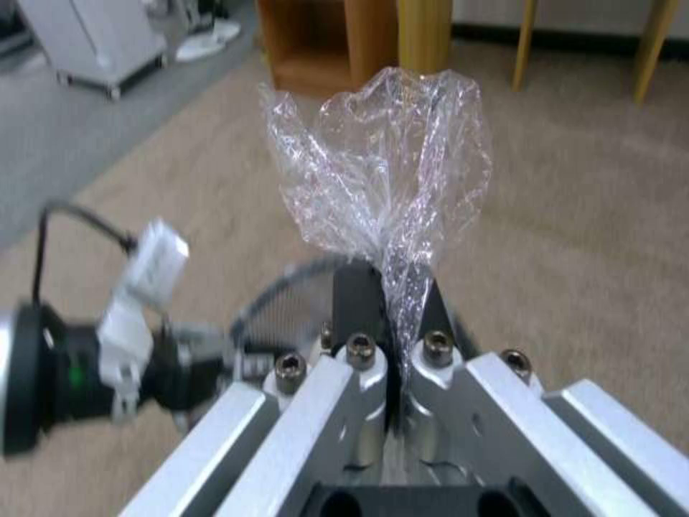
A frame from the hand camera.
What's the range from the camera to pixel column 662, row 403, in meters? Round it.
~0.58m
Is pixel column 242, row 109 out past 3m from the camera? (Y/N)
N
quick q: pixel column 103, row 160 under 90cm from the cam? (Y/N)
N
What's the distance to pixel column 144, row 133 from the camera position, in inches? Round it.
~55in
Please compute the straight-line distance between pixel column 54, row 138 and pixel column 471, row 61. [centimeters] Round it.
~177cm
